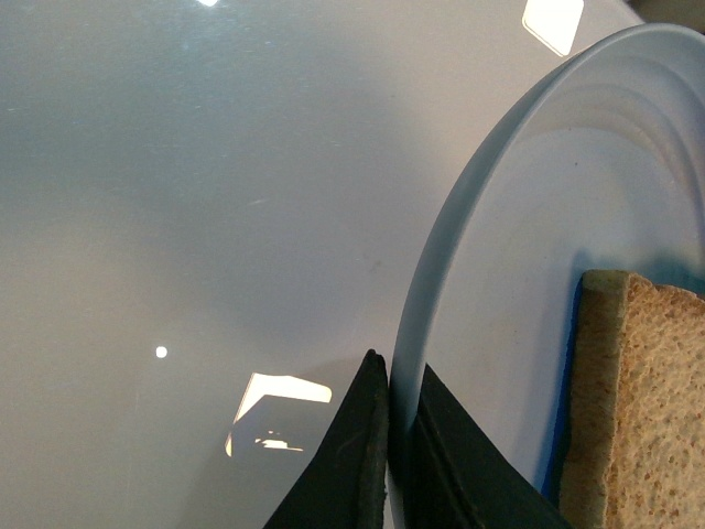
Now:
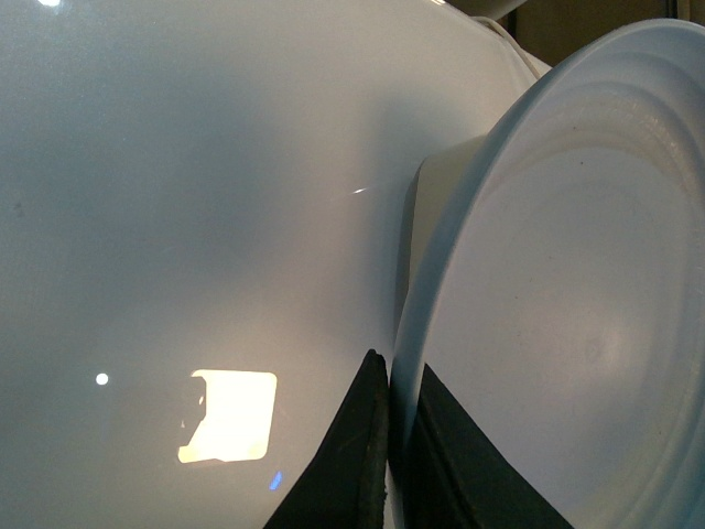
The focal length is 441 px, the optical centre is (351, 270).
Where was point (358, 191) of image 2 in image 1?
hidden
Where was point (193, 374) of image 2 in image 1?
hidden
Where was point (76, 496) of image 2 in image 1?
out of view
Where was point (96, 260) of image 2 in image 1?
hidden
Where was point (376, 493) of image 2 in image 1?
on the gripper
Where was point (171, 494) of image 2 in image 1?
out of view
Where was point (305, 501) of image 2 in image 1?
on the gripper
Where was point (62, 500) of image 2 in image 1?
out of view
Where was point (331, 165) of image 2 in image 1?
hidden
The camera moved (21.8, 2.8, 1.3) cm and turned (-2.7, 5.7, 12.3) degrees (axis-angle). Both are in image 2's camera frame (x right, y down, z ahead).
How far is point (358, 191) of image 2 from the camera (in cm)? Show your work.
Match in image 1: hidden, so can't triangulate
Estimated depth ≈ 45.6 cm
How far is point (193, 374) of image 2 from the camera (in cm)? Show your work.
Match in image 1: hidden, so can't triangulate
Estimated depth ≈ 35.9 cm
